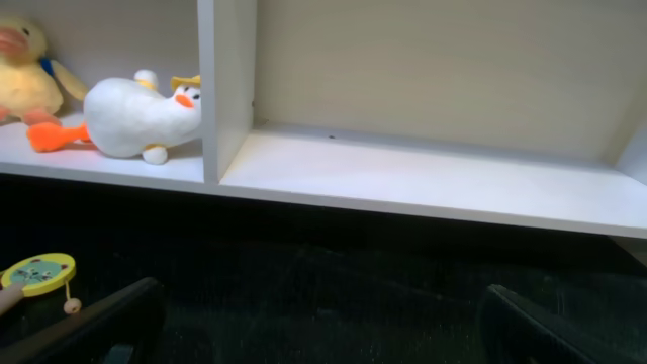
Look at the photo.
**Question:** How far are the fingers' ends from the yellow plush duck at 30,94?
A: 416 mm
B: 888 mm
C: 195 mm
**Answer:** A

**Question:** How far are the fingers' ends from the white plush duck at 140,122?
A: 278 mm
B: 142 mm
**Answer:** A

**Question:** How far are the fingers' ends from the small yellow rattle drum?
A: 67 mm
B: 307 mm
C: 144 mm
**Answer:** B

